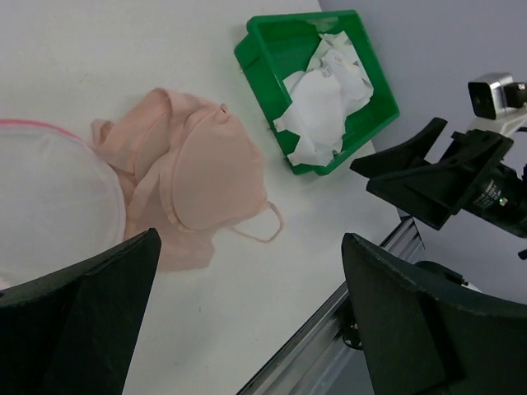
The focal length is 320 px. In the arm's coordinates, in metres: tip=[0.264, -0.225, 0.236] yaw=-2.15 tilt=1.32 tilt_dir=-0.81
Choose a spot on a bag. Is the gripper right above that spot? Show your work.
Bag: at (49, 197)
Where the gripper would land: (102, 276)
Offset right in the image ≈ -0.058 m
Offset up in the image ≈ 0.065 m
Image right, in the arm's axes = (cos(yaw), sin(yaw)) = (cos(-2.15), sin(-2.15)) = (-0.547, -0.837)
Image up, in the arm's axes = (-sin(yaw), cos(yaw)) = (0.837, -0.547)
Move = offset right × image right + offset up × image up = -0.058 × (-0.547, -0.837) + 0.065 × (0.837, -0.547) = (0.086, 0.013) m
New position = tip + move = (0.264, -0.225) + (0.086, 0.013) = (0.350, -0.212) m
Distance to move = √(0.086² + 0.013²) = 0.087 m
Lined up (within 0.02 m)? 0.087 ≥ 0.02, so no
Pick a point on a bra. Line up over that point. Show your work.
Bra: at (198, 173)
Where the gripper would land: (102, 276)
Offset right in the image ≈ 0.054 m
Offset up in the image ≈ 0.102 m
Image right, in the arm's axes = (cos(yaw), sin(yaw)) = (cos(-2.15), sin(-2.15)) = (-0.547, -0.837)
Image up, in the arm's axes = (-sin(yaw), cos(yaw)) = (0.837, -0.547)
Move = offset right × image right + offset up × image up = 0.054 × (-0.547, -0.837) + 0.102 × (0.837, -0.547) = (0.056, -0.101) m
New position = tip + move = (0.264, -0.225) + (0.056, -0.101) = (0.320, -0.326) m
Distance to move = √(0.056² + (-0.101)²) = 0.115 m
Lined up already (within 0.02 m)? 0.115 ≥ 0.02, so no
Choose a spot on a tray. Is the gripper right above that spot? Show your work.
Tray: at (262, 70)
Where the gripper would land: (102, 276)
Offset right in the image ≈ 0.152 m
Offset up in the image ≈ 0.303 m
Image right, in the arm's axes = (cos(yaw), sin(yaw)) = (cos(-2.15), sin(-2.15)) = (-0.547, -0.837)
Image up, in the arm's axes = (-sin(yaw), cos(yaw)) = (0.837, -0.547)
Move = offset right × image right + offset up × image up = 0.152 × (-0.547, -0.837) + 0.303 × (0.837, -0.547) = (0.170, -0.293) m
New position = tip + move = (0.264, -0.225) + (0.170, -0.293) = (0.434, -0.518) m
Distance to move = √(0.170² + (-0.293)²) = 0.339 m
Lined up (within 0.02 m)? 0.339 ≥ 0.02, so no
